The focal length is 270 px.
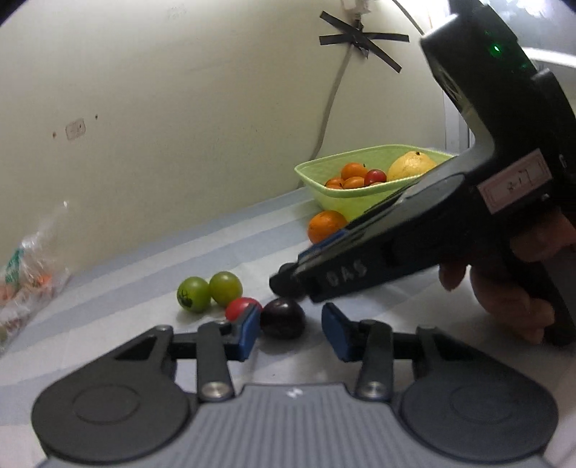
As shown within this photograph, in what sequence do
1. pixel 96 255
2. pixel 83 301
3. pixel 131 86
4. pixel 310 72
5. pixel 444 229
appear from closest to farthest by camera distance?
1. pixel 444 229
2. pixel 83 301
3. pixel 131 86
4. pixel 96 255
5. pixel 310 72

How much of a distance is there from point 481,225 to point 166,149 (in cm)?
39.5

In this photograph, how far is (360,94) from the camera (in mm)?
435

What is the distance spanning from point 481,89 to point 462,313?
0.14 meters

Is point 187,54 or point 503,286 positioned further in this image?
point 187,54

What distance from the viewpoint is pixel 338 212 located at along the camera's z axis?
248 mm

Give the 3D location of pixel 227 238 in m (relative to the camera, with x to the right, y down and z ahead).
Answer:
(-0.083, -0.010, 0.327)

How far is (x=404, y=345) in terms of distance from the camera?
0.09m

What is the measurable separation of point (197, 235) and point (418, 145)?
50.8 centimetres

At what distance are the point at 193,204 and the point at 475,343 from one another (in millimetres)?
402

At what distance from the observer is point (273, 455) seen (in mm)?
37

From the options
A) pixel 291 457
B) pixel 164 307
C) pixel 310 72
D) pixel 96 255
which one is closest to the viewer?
pixel 291 457

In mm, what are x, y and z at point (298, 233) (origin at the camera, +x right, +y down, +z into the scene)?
(6, -14, 293)

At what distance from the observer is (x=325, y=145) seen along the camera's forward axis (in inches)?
17.81

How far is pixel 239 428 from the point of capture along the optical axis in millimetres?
44

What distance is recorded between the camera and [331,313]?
130mm

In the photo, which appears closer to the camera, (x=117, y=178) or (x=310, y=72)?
(x=117, y=178)

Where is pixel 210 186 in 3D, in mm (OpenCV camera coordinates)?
(-131, -94, 400)

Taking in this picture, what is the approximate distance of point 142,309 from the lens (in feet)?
0.74

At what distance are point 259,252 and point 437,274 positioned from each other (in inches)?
6.75

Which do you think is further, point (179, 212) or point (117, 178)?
point (179, 212)

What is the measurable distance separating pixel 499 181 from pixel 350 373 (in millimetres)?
121

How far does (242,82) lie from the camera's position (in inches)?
13.82
